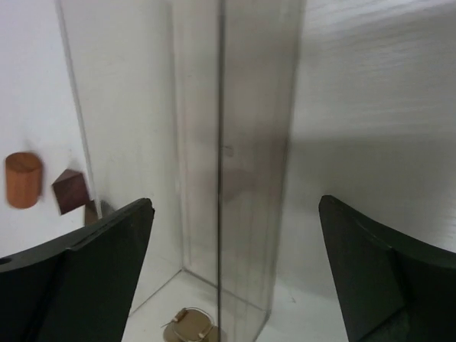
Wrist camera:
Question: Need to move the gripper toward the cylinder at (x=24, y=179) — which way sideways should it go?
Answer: left

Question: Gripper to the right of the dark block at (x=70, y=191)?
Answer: yes

